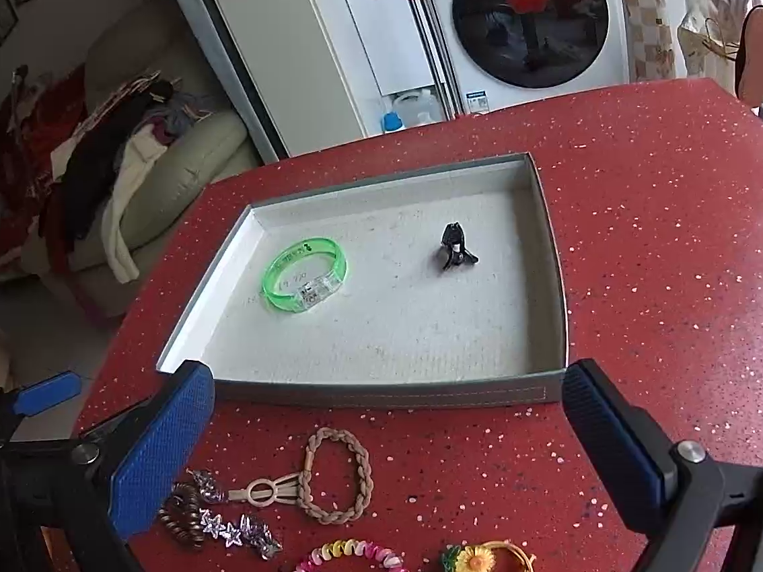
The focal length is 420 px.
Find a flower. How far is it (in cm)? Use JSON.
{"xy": [474, 562], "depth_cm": 14.7}
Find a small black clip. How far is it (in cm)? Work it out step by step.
Location: (451, 237)
Edge pixels: (450, 224), (460, 265)
Apparent size = sqrt((460 - 450)^2 + (265 - 224)^2) = 42 px
Physical size: about 3.1 cm
Depth = focal length * physical size / apparent size = 420 * 3.1 / 42 = 31.0 cm
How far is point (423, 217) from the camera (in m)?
0.362
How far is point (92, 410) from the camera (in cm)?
31.4
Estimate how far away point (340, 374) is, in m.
0.266
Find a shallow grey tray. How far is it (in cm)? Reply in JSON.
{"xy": [406, 334], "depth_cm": 27.4}
